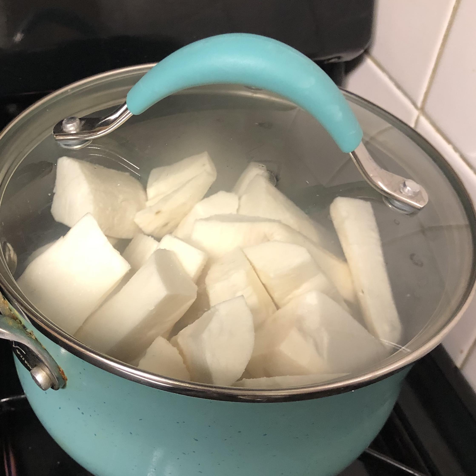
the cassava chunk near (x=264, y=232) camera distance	34 cm
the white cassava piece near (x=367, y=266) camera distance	34 cm
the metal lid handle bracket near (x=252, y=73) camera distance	29 cm
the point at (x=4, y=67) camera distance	36 cm
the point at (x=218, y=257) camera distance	34 cm
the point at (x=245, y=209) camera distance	36 cm
